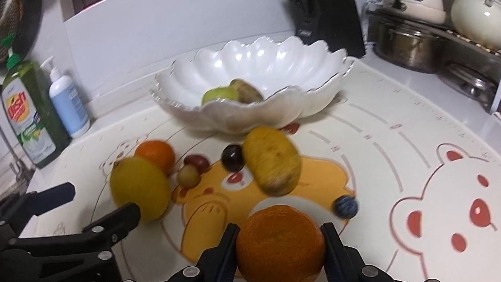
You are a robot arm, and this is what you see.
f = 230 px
Q: hey, quick one: if someone slid the knife block at [334, 22] over to the blueberry at [346, 207], would it be getting closer to the camera or farther from it?
A: closer
Q: How does the wavy white bowl at [297, 79] compare with the blueberry at [346, 207] in distance from the camera? Answer farther or closer.
A: farther
Q: Is the blueberry at [346, 207] too wide for a 0.04 m grip? Return a boolean.
A: false
Q: Does the blueberry at [346, 207] need to move down or up in the image so that it reaches the knife block at [334, 22]?
A: up
Q: In this photo, which way must the wavy white bowl at [297, 79] travel vertically to reach the knife block at [334, 22]: up or down?
A: up
